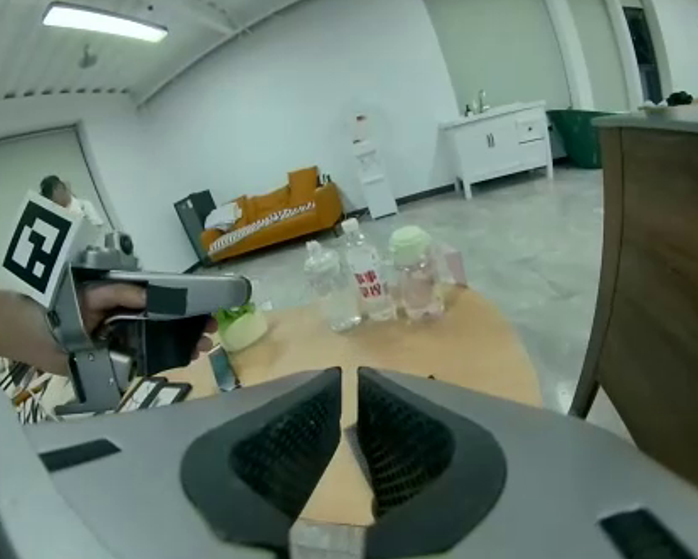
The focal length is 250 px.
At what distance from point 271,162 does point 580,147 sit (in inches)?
143.00

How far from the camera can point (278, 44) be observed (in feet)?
7.185

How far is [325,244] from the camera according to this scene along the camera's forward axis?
8.532ft

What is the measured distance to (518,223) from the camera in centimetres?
162.5

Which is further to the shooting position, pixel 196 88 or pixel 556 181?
pixel 196 88

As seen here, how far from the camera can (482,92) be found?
210.0 centimetres

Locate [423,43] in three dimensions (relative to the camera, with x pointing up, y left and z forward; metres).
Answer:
(2.558, -0.815, 2.015)

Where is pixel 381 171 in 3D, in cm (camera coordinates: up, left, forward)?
(115.5, -34.5, 254.8)

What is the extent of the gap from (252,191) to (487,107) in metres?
3.111

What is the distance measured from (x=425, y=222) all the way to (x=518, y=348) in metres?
2.036

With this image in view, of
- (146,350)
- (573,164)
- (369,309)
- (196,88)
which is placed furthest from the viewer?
(196,88)

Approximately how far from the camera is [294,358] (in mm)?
537

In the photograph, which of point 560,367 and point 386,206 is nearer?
point 560,367

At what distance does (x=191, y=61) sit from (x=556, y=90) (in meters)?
4.633

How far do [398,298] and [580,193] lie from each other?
7.495ft

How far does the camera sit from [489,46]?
76.76 inches

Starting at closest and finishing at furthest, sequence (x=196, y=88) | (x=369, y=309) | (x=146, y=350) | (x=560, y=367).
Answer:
(x=146, y=350) < (x=369, y=309) < (x=560, y=367) < (x=196, y=88)

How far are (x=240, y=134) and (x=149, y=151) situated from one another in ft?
5.160

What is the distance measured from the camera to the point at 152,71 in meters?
2.304

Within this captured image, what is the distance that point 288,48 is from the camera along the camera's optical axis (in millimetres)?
2206

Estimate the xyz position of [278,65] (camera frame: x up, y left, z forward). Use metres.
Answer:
(2.496, 0.861, 2.319)

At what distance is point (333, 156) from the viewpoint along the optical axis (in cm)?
281.2

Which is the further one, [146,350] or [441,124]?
[441,124]
